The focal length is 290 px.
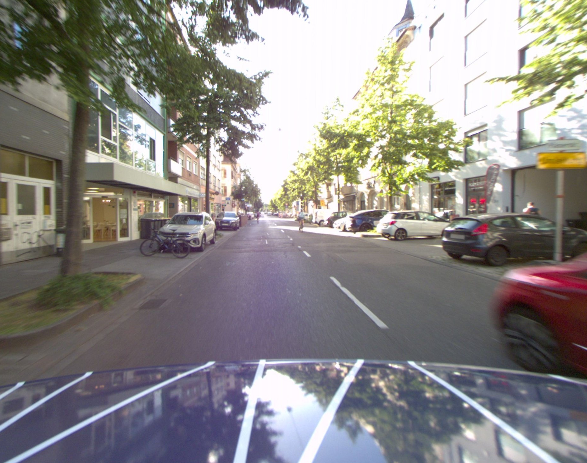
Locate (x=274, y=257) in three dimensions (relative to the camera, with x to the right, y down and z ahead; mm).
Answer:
(-795, 926, 10624)

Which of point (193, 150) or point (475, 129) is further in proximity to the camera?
point (193, 150)

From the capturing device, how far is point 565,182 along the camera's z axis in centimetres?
1661

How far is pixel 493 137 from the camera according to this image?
1676cm

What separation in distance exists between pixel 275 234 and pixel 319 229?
8.09 meters

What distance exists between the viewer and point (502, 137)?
53.2 feet

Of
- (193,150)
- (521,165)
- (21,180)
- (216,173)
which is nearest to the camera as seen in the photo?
(21,180)

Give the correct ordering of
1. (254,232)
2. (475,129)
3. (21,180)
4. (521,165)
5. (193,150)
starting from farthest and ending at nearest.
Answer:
(193,150) > (254,232) > (475,129) > (521,165) > (21,180)

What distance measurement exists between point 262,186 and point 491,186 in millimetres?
55204

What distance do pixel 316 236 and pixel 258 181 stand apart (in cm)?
4931

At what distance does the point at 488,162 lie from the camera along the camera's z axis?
1726 cm

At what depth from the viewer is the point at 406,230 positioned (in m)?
15.3

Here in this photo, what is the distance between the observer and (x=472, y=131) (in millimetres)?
18446

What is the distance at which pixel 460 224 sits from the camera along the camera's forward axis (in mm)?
9379

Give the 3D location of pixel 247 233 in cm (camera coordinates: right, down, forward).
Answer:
(-368, 14, 2206)

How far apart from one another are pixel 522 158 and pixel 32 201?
66.5ft

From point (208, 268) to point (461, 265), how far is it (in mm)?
7776

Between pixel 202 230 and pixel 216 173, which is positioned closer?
pixel 202 230

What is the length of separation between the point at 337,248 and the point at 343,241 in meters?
2.76

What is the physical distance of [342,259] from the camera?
33.1 feet

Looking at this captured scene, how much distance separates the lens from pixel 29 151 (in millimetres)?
7238

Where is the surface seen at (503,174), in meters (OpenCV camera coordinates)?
(10.78, -3.04, 16.30)

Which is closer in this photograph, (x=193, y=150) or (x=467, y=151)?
(x=467, y=151)
